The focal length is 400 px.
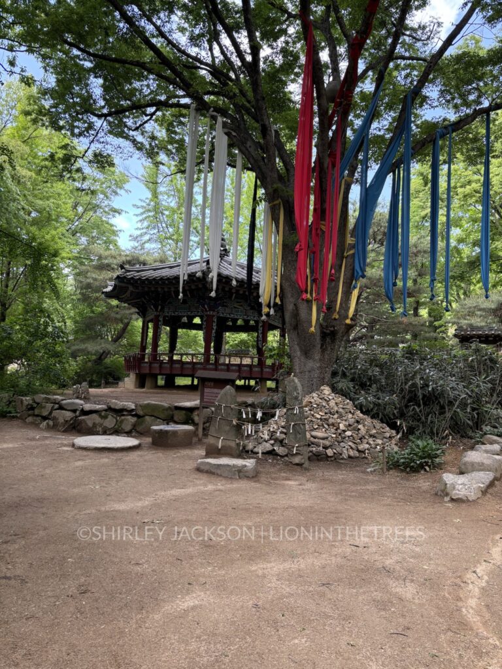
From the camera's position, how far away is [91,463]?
5453 mm

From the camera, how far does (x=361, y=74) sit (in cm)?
726

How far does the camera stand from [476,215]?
43.9 feet

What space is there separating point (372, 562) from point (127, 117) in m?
9.52

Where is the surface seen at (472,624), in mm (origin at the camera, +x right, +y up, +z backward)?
(1087, -1428, -1987)

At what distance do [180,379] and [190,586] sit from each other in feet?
71.1

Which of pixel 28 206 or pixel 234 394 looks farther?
pixel 28 206

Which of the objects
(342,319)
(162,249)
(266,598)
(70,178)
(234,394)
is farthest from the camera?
(162,249)

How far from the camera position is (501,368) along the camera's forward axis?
25.1ft

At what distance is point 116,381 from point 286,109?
1092cm

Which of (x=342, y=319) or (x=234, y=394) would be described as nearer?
(x=234, y=394)

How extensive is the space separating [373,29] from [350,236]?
3701mm

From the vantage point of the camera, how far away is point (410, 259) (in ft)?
43.8

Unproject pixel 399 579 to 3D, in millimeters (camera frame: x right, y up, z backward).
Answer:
(886, -1470, -2422)

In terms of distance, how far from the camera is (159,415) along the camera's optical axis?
7.66 m

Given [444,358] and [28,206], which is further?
[28,206]

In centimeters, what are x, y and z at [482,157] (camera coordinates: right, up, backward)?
(504, 385, -880)

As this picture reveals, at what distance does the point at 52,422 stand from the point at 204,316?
550cm

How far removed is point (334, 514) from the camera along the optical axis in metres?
3.68

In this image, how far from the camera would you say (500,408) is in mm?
7020

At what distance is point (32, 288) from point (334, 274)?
717 cm

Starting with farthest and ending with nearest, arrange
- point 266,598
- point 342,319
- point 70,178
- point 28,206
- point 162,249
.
1. point 162,249
2. point 28,206
3. point 70,178
4. point 342,319
5. point 266,598

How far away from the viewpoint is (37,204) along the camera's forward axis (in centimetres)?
1195
